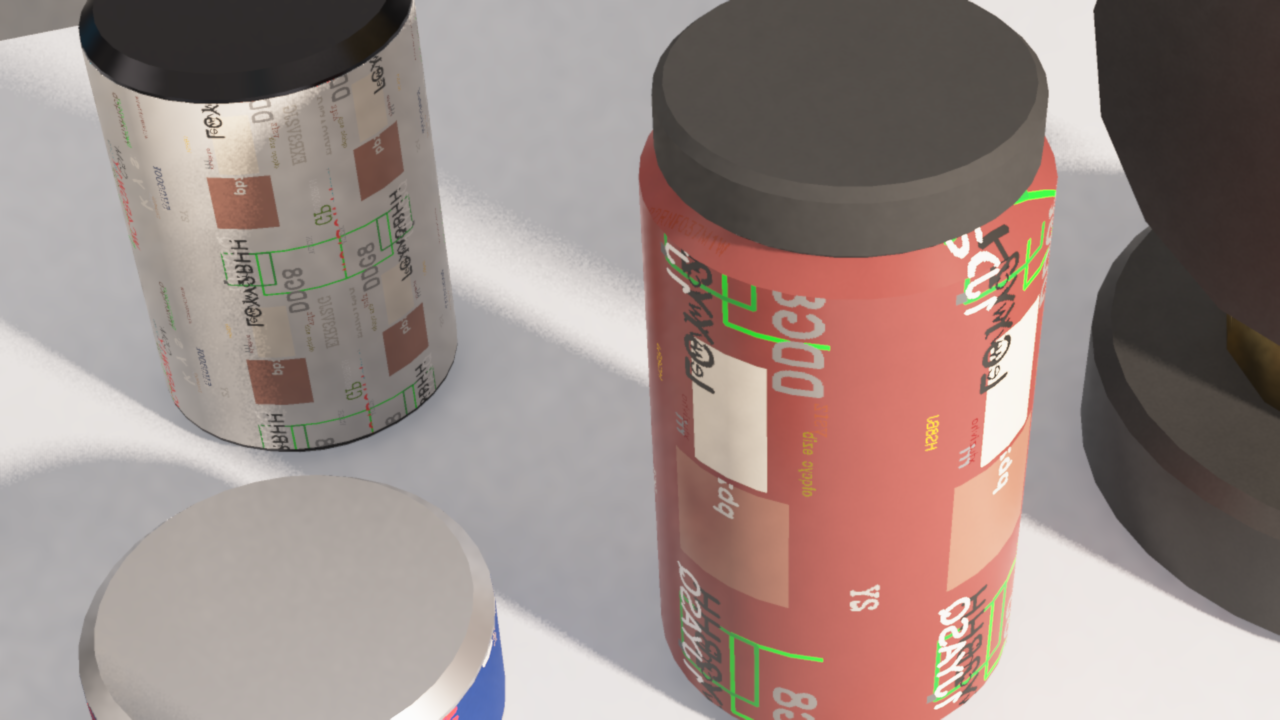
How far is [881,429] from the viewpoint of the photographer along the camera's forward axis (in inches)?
14.98

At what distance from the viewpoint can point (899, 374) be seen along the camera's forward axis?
0.37m

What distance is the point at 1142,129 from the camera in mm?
434

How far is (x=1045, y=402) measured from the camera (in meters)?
0.52

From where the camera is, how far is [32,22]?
2134 mm

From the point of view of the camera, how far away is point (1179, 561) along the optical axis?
468mm

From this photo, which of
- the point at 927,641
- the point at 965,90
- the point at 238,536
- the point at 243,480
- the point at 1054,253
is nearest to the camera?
the point at 965,90

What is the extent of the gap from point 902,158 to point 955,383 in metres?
0.05

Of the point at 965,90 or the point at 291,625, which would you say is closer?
the point at 965,90

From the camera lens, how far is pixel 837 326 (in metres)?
0.36

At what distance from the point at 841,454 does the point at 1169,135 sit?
0.10 meters

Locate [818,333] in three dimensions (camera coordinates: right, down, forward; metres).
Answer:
(0.031, -0.005, 0.366)

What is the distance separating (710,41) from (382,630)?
136 mm

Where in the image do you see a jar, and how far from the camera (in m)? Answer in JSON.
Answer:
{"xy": [843, 348], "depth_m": 0.368}

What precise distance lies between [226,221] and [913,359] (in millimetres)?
172

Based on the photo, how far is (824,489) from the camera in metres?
0.39

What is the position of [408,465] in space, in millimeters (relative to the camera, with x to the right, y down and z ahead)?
(-56, 25, 515)

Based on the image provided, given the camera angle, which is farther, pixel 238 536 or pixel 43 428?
pixel 43 428
